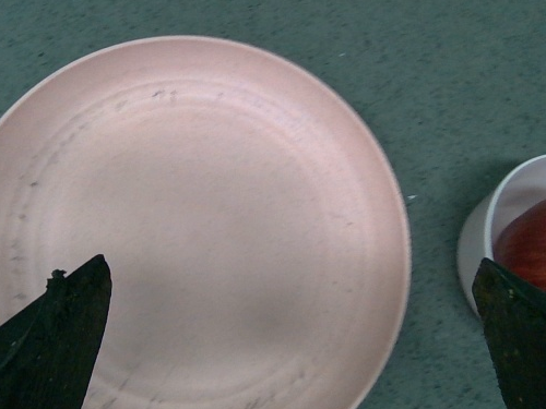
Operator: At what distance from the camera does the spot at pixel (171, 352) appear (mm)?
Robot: 215
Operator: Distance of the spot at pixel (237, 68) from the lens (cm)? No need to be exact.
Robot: 25
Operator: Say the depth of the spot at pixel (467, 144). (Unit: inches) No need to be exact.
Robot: 12
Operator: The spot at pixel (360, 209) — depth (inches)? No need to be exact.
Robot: 10
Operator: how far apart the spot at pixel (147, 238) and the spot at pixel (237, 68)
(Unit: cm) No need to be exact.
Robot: 11
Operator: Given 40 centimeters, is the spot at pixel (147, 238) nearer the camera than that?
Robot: yes
